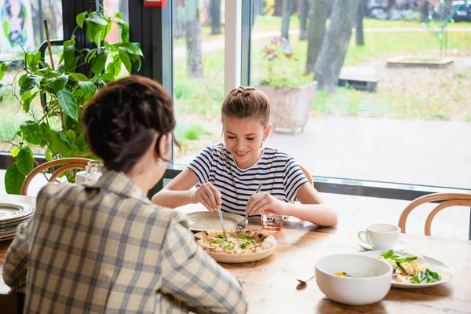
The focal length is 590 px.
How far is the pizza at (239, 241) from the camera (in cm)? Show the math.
Edges: (197, 242), (275, 239)
Actual span across the view ≈ 22.7 cm
Apparent span = √((275 − 197)² + (242 − 239)²) = 78 px
Depth = focal length × actual span ÷ apparent span = 590 × 22.7 ÷ 78 = 171.7 cm
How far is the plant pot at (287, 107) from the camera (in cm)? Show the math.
Edges: (258, 87), (317, 87)
Actual span across the view ≈ 31.1 cm
Apparent span = 317 − 258 = 59 px
Depth = focal length × actual span ÷ apparent span = 590 × 31.1 ÷ 59 = 311.0 cm
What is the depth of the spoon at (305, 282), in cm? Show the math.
Edges: (296, 280), (315, 276)
Actual span across the view ≈ 4.7 cm
Apparent span = √((315 − 296)² + (280 − 276)²) = 19 px
Depth = focal length × actual span ÷ apparent span = 590 × 4.7 ÷ 19 = 145.9 cm
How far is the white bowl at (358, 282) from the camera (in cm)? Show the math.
Edges: (315, 276), (392, 276)
Actual span across the view ≈ 17.3 cm
Apparent span = 392 − 315 = 77 px
Depth = focal length × actual span ÷ apparent span = 590 × 17.3 ÷ 77 = 132.6 cm
